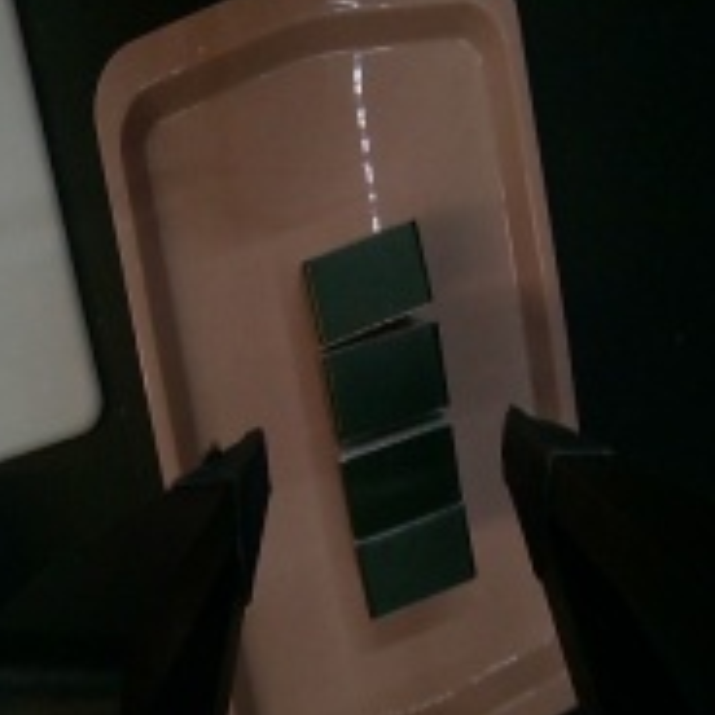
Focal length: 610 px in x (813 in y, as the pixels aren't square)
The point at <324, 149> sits 22.8 cm from the camera.
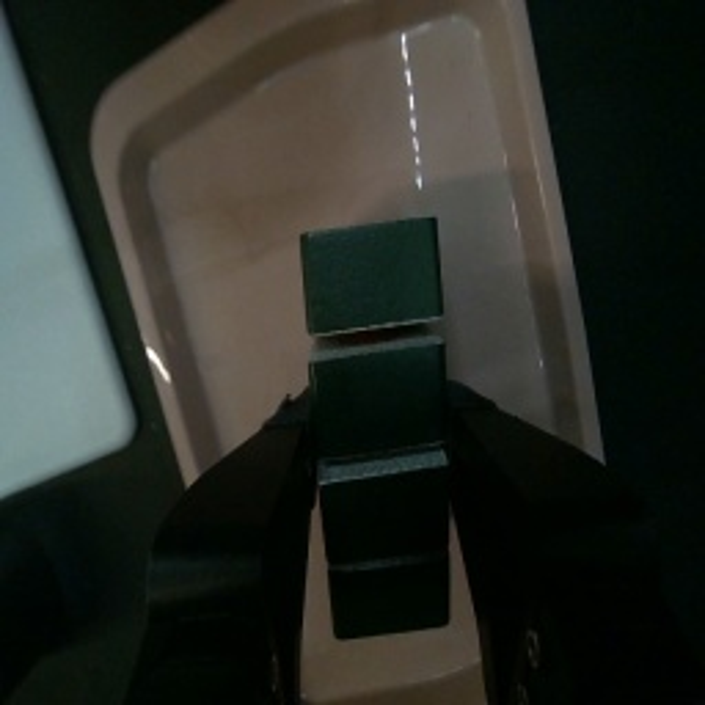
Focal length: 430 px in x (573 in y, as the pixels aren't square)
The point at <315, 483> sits 12.3 cm from the camera.
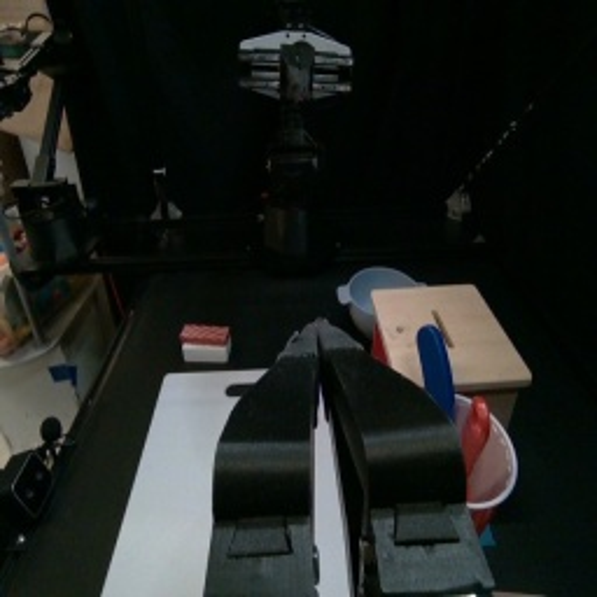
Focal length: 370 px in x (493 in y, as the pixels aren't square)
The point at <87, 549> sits 38.2 cm from the camera.
